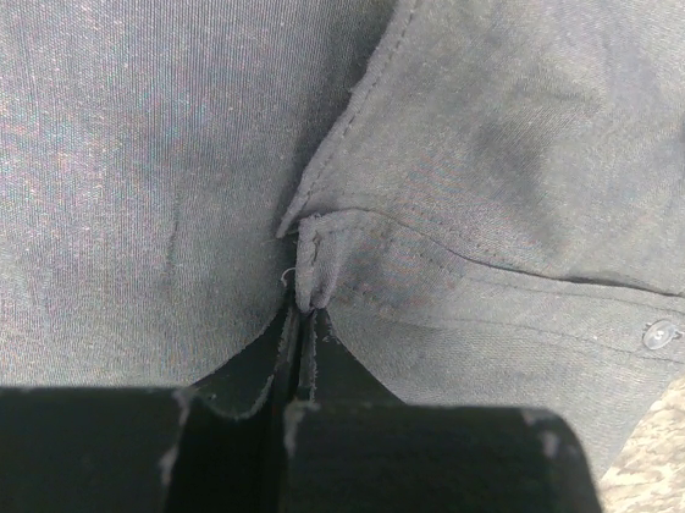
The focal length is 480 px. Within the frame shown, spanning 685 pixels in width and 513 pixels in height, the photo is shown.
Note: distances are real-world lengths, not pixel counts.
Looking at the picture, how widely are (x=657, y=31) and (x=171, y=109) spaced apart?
14.1cm

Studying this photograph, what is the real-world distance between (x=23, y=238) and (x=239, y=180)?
59mm

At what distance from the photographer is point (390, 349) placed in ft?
0.549

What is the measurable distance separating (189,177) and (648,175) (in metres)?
0.150

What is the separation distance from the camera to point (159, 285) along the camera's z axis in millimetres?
138

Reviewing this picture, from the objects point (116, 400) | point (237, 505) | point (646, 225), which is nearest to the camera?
point (116, 400)

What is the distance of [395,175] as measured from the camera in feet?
0.462

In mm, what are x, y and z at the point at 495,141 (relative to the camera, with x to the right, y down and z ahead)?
(46, -35, 145)

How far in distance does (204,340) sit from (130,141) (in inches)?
2.60

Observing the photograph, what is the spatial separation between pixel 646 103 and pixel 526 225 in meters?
0.052

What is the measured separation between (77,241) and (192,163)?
0.123ft

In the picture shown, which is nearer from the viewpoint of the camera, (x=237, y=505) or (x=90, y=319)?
(x=237, y=505)

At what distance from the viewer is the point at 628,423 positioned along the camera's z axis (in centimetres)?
22.0

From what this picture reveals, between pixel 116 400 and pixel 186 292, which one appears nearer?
pixel 116 400

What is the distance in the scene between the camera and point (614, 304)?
0.602ft

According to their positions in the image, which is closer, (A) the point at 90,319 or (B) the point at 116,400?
(B) the point at 116,400

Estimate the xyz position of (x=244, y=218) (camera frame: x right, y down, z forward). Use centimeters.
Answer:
(-2.8, -1.1, 13.6)

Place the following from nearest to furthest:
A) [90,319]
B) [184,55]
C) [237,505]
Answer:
[237,505], [184,55], [90,319]

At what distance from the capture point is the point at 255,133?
127mm

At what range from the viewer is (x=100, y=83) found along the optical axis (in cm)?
11.1

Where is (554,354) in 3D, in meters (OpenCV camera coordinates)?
(0.083, 0.038, 0.188)

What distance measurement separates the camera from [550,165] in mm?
151

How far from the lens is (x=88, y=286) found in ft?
0.432
